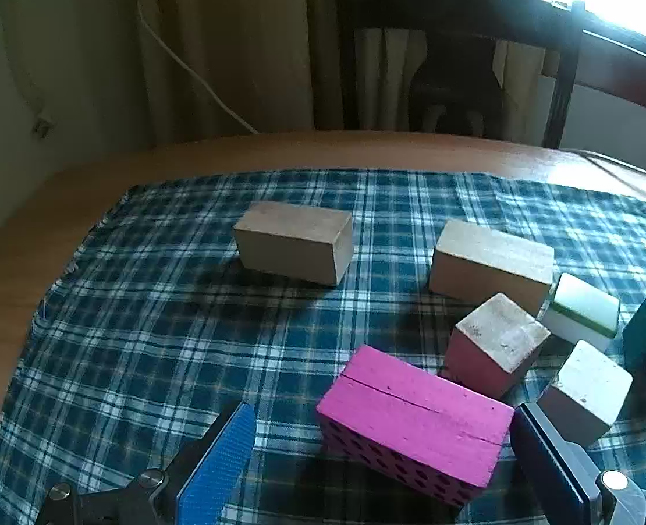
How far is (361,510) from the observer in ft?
0.341

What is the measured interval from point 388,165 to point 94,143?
56.1cm

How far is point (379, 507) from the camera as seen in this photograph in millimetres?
104

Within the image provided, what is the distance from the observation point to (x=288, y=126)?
0.576m

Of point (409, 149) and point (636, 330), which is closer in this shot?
point (636, 330)

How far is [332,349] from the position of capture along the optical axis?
0.161m

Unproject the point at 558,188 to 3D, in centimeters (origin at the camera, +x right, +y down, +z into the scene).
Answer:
(19.7, -7.0, 25.5)

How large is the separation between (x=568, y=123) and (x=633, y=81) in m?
0.182

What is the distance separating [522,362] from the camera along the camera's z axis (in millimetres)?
115

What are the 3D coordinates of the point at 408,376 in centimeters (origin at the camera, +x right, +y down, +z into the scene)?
(2.8, 3.8, 11.2)

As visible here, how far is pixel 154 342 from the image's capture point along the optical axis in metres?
0.174

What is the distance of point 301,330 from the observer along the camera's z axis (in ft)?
0.562

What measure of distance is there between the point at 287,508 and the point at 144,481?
0.205ft

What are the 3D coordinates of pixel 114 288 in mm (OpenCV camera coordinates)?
(-142, 13, 212)

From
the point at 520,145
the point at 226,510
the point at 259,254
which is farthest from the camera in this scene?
the point at 520,145

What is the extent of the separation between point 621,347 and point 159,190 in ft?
1.218

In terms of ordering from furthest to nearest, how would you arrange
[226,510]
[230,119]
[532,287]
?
[230,119]
[532,287]
[226,510]

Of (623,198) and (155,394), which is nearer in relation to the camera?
(155,394)

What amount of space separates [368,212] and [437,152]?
130 mm

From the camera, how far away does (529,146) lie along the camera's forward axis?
344mm

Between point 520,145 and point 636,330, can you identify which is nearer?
point 636,330

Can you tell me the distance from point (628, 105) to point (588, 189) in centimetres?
46.5

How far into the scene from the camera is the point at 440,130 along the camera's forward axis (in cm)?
56.0
